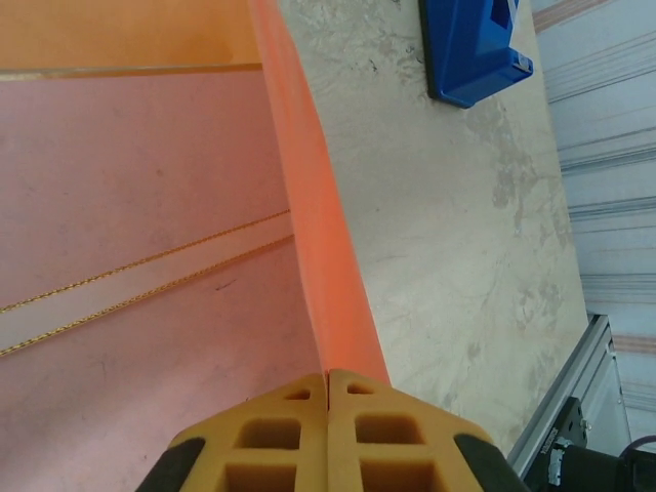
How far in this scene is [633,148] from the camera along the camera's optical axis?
0.553 metres

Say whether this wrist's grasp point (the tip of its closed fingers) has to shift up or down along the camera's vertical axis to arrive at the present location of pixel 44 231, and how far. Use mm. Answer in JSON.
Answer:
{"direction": "up", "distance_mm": 39}

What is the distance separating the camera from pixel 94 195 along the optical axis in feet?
0.536

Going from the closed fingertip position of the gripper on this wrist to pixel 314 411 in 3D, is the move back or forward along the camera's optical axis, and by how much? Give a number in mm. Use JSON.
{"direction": "back", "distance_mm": 22}

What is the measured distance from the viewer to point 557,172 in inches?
21.17

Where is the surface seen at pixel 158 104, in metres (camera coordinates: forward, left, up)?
(0.183, 0.076, 0.064)

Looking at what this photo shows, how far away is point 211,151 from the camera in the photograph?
0.656 feet

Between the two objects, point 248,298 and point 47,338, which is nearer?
point 47,338

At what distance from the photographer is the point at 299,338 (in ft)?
0.741

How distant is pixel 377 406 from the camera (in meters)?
0.073

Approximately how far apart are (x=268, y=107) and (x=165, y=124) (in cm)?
6.2

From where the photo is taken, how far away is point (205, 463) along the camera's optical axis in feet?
0.188

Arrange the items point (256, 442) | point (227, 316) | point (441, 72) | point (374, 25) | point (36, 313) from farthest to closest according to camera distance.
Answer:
point (441, 72)
point (374, 25)
point (227, 316)
point (36, 313)
point (256, 442)

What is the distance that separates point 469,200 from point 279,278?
0.229m

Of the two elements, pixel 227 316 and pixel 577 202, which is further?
pixel 577 202

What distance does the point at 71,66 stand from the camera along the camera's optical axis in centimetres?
16.1

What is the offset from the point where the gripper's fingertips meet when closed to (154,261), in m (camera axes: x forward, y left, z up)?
(0.083, 0.076, 0.026)

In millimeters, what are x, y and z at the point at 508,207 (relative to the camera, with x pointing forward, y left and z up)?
(428, -199, 39)

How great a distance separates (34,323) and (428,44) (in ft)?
1.094

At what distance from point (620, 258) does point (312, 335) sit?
0.597 m

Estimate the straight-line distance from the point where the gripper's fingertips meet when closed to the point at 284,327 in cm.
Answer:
12.8

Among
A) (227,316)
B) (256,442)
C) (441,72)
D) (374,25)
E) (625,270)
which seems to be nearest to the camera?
(256,442)

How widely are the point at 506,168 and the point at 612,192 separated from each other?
27.7 cm

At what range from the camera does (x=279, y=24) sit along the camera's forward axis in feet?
0.770

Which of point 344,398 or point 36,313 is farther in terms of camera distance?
point 36,313

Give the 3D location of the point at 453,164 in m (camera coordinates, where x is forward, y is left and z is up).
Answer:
(0.357, -0.116, 0.071)

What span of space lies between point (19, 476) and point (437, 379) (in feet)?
0.870
